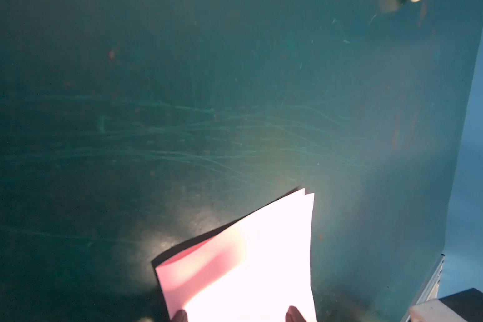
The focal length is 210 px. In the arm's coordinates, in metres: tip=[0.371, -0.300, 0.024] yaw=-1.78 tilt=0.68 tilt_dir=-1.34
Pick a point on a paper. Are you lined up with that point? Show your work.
Paper: at (248, 265)
Where the gripper would land if it went straight down: (217, 288)
Gap right in the image ≈ 0.019 m
Gap up in the image ≈ 0.005 m
Image right, in the arm's axes = (cos(yaw), sin(yaw)) = (cos(-1.78), sin(-1.78)) = (-0.208, -0.978)
Image up, in the arm's axes = (-sin(yaw), cos(yaw)) = (0.978, -0.208)
Move = gap right × image right + gap up × image up = 0.019 × (-0.208, -0.978) + 0.005 × (0.978, -0.208) = (0.001, -0.020) m
New position = tip + move = (0.371, -0.300) + (0.001, -0.020) = (0.372, -0.320) m
Distance to move = √(0.001² + (-0.020)²) = 0.02002 m
Lined up (within 0.02 m)? 0.02002 ≥ 0.02, so no
